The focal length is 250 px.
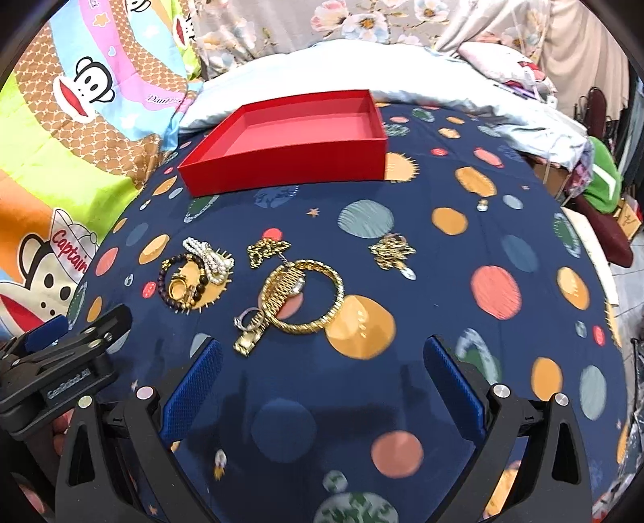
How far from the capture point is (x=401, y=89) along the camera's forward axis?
0.395 metres

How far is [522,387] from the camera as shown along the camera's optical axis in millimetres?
118

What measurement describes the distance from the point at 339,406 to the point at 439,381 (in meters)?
0.067

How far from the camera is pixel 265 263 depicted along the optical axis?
207 mm

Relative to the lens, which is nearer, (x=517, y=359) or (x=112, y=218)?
(x=517, y=359)

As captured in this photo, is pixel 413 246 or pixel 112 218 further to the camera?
pixel 112 218

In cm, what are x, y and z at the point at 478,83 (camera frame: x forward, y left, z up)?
(51.3, -50.4, 60.9)

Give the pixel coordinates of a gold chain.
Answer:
(264, 250)

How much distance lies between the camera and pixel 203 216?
259 mm

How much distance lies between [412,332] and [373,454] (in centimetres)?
8.4

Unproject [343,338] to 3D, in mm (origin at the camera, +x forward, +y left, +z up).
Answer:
(162, -13, -45)

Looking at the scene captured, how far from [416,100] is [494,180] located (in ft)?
0.941

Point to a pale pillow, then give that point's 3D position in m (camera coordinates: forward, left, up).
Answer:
(362, 68), at (0.551, -0.116, 0.596)

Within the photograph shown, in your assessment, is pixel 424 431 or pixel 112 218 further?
pixel 112 218

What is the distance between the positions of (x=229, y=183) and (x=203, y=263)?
0.108 meters

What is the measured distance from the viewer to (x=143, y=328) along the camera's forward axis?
0.595 feet

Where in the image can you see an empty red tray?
[290, 161]

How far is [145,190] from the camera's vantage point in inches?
13.52

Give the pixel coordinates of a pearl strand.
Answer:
(209, 258)

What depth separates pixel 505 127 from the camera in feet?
1.292

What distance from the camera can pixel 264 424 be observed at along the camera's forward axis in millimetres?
133
